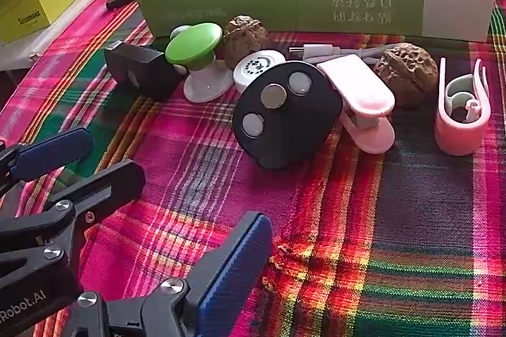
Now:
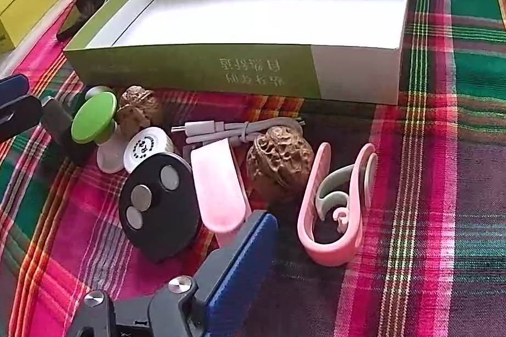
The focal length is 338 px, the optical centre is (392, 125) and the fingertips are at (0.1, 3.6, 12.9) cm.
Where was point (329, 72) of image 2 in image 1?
[435, 10]
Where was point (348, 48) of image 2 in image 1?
out of view
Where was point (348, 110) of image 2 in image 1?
[445, 45]
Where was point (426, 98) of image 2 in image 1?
out of view
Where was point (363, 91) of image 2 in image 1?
[465, 26]
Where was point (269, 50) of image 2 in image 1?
out of view
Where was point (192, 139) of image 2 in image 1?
[310, 59]
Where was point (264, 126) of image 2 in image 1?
[379, 50]
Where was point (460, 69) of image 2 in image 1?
out of view
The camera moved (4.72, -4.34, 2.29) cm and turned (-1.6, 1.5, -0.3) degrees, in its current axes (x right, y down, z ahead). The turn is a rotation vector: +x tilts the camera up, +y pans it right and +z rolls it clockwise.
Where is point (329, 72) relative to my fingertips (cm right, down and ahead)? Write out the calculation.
Same point in image 1: (435, 10)
Lens distortion: small
With the camera's turn undone = (435, 10) rotated by (1.6, -1.5, 0.3) degrees = (427, 0)
Shift in x = 427 − 329 = 98 px
Pixels from centre = 427 − 392 = 35 px
Depth = (focal length × move right − pixels from centre × move ahead) ÷ shift = (338 × 4.72 − 35 × 2.29) ÷ 98 = (1595.36 − 80.15) ÷ 98 = 1515.21 ÷ 98 = 15.5 cm
Right of the camera = (x − centre x) × depth ÷ focal length = (329 − 392) × 15.5 ÷ 338 = -2.9 cm
Down from the camera = (y − centre y) × depth ÷ focal length = (72 − 125) × 15.5 ÷ 338 = -2.4 cm
From the fingertips = (right, down, depth) − fingertips = (-2.9, -2.4, 15.5) − (0.1, 3.6, 12.9) = (-3.0, -6.0, 2.6) cm
Between the fingers? no
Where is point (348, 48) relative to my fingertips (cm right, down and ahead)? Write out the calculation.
Same point in image 1: out of view, so can't triangulate
Depth by eye ≈ 13.8 cm
Right of the camera = (x − centre x) × depth ÷ focal length = (348 − 392) × 13.8 ÷ 338 = -1.8 cm
Down from the camera = (y − centre y) × depth ÷ focal length = (48 − 125) × 13.8 ÷ 338 = -3.1 cm
From the fingertips = (right, down, depth) − fingertips = (-1.8, -3.1, 13.8) − (0.1, 3.6, 12.9) = (-1.9, -6.7, 0.9) cm
Between the fingers? no
